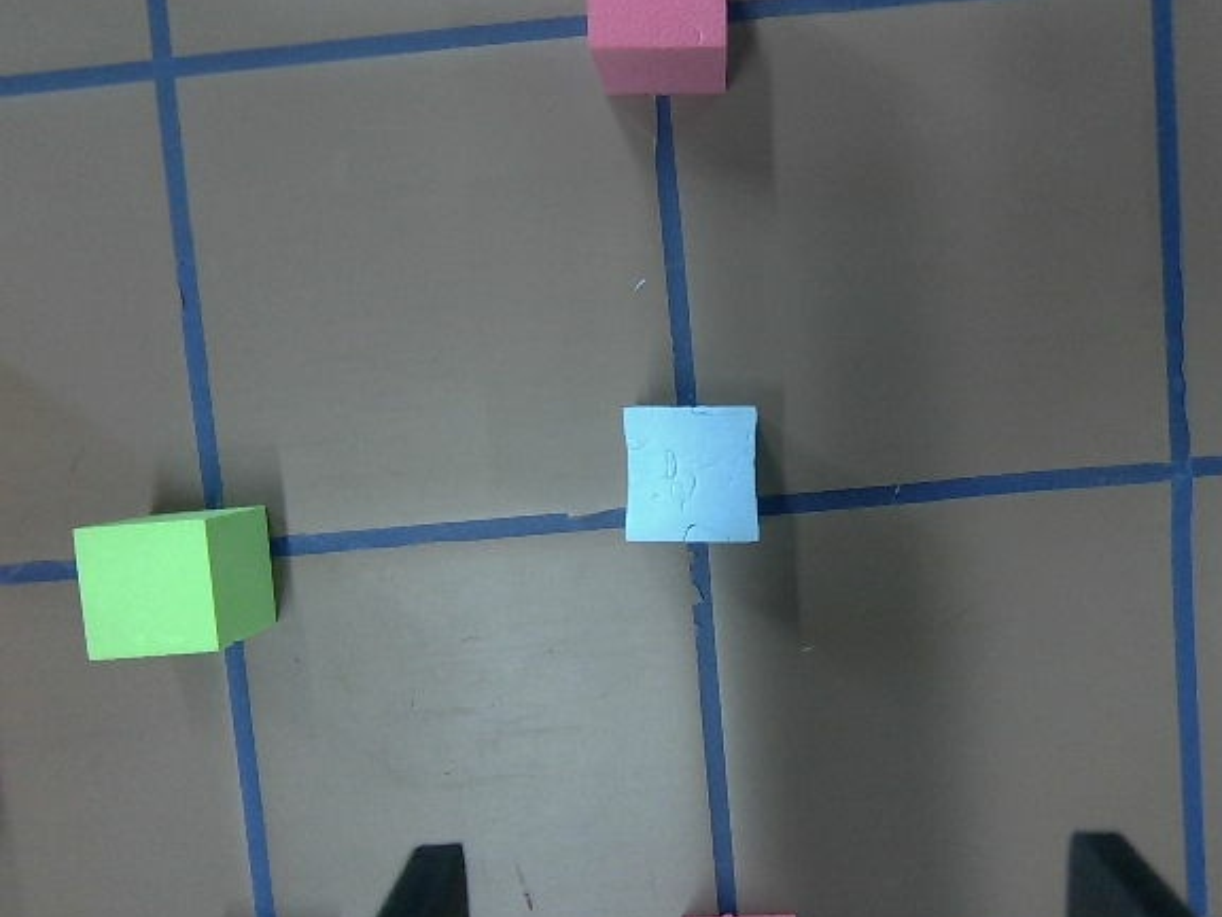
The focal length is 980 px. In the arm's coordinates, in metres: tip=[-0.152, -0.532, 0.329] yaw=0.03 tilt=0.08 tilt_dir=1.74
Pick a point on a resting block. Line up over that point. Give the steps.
Resting block: pixel (172, 582)
Where the gripper would land: (723, 598)
Error right in the picture ≈ -0.245 m
Error up in the picture ≈ 0.020 m
Picture right, in the arm's axes = (cos(yaw), sin(yaw)) = (cos(0.03), sin(0.03)) = (1.000, 0.030)
Picture up, in the arm's axes = (-sin(yaw), cos(yaw)) = (-0.030, 1.000)
Move = error right * picture right + error up * picture up = -0.245 * (1.000, 0.030) + 0.020 * (-0.030, 1.000) = (-0.246, 0.013) m
Target = tip + move = (-0.152, -0.532) + (-0.246, 0.013) = (-0.398, -0.519) m
Distance to move = sqrt((-0.246)^2 + 0.013^2) = 0.246 m
Lined up already (within 0.02 m)? 0.246 >= 0.02, so no
